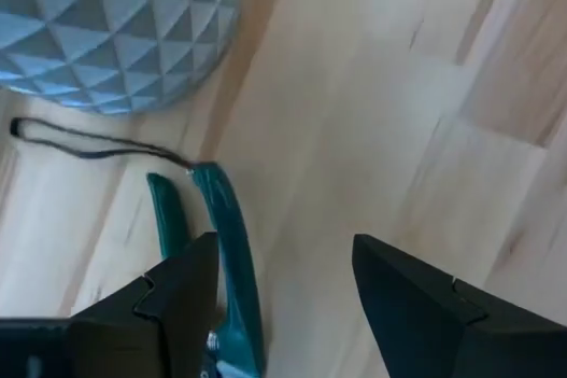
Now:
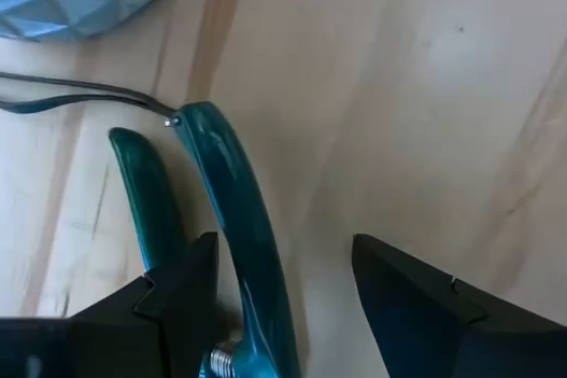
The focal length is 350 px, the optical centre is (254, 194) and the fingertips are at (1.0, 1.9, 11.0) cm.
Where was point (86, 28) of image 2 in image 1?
[138, 106]
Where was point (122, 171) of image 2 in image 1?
[154, 202]
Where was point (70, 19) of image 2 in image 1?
[129, 93]
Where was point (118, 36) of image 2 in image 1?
[158, 112]
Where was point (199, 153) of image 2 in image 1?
[207, 194]
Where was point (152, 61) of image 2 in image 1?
[179, 130]
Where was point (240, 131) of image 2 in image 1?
[234, 182]
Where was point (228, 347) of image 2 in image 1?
[215, 328]
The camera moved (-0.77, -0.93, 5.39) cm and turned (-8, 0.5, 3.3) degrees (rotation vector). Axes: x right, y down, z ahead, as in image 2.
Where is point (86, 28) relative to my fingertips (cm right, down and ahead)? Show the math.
Same point in image 1: (138, 106)
Lens distortion: small
Corrected for the turn = (138, 106) rotated by (8, -0.5, -3.3) degrees = (123, 59)
Disparity in x = 123 - 86 = 37 px
Pixels from centre = 123 - 254 = -131 px
Depth = (focal length * move right - pixels from centre * move ahead) / disparity = (350 * (-0.77) - (-131) * 5.39) / 37 = (-269.5 - (-706.09)) / 37 = 436.59 / 37 = 11.8 cm
Right of the camera = (x - centre x) * depth / focal length = (86 - 254) * 11.8 / 350 = -5.7 cm
Down from the camera = (y - centre y) * depth / focal length = (28 - 194) * 11.8 / 350 = -5.6 cm
Offset = (right, down, depth) - fingertips = (-5.7, -5.6, 11.8) - (1.0, 1.9, 11.0) = (-6.7, -7.5, 0.8) cm
Would the fingertips close on that exact spot? no
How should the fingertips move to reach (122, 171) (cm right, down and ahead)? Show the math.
Same point in image 1: (154, 202)
Lens distortion: small
Corrected for the turn = (154, 202) rotated by (8, -0.5, -3.3) degrees = (149, 159)
Disparity in x = 149 - 122 = 27 px
Pixels from centre = 149 - 254 = -105 px
Depth = (focal length * move right - pixels from centre * move ahead) / disparity = (350 * (-0.77) - (-105) * 5.39) / 27 = (-269.5 - (-565.95)) / 27 = 296.45 / 27 = 11.0 cm
Right of the camera = (x - centre x) * depth / focal length = (122 - 254) * 11.0 / 350 = -4.1 cm
Down from the camera = (y - centre y) * depth / focal length = (171 - 194) * 11.0 / 350 = -0.7 cm
Offset = (right, down, depth) - fingertips = (-4.1, -0.7, 11.0) - (1.0, 1.9, 11.0) = (-5.1, -2.6, 0.0) cm
Would the fingertips close on that exact spot? no
